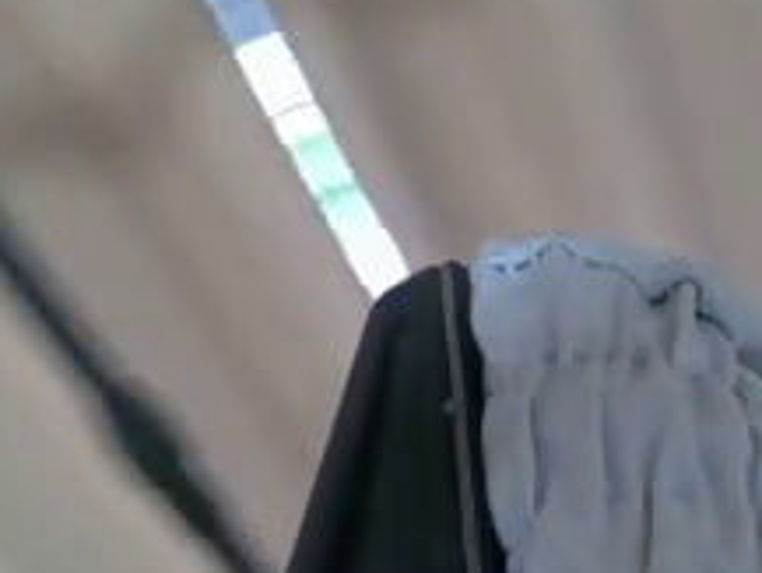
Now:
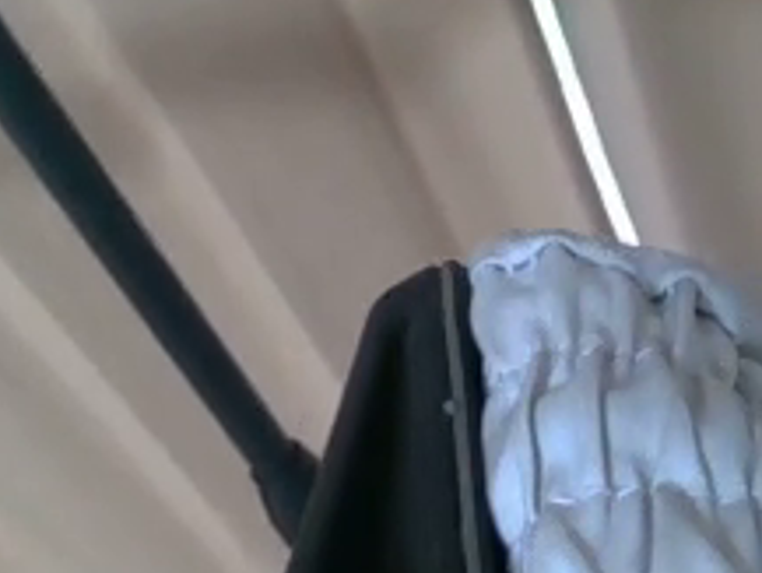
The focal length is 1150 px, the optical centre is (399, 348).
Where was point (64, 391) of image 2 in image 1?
out of view
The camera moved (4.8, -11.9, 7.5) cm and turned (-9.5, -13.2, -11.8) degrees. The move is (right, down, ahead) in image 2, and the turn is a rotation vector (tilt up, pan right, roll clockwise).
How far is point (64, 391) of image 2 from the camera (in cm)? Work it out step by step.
Same point in image 1: out of view, so can't triangulate
Depth by eye ~ 90.4 cm
